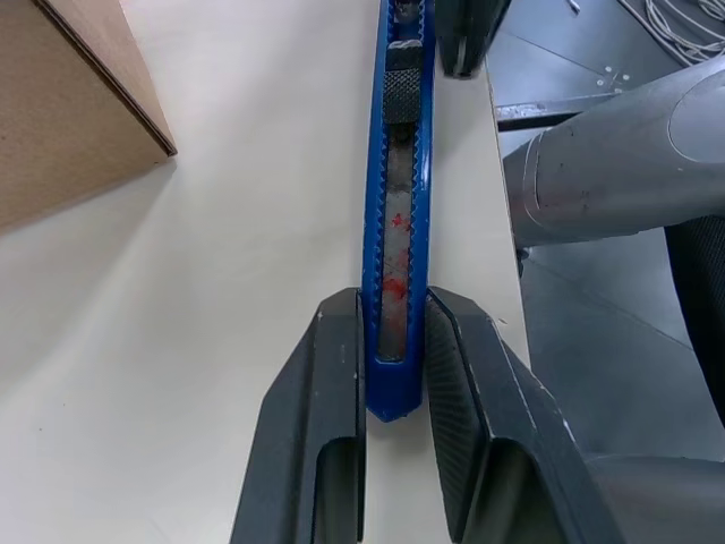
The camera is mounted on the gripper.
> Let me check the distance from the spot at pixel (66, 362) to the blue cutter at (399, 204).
9.7 cm
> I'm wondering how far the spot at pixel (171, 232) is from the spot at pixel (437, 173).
7.4 cm
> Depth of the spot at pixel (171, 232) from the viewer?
12.4 cm
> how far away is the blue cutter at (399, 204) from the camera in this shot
10.6 cm
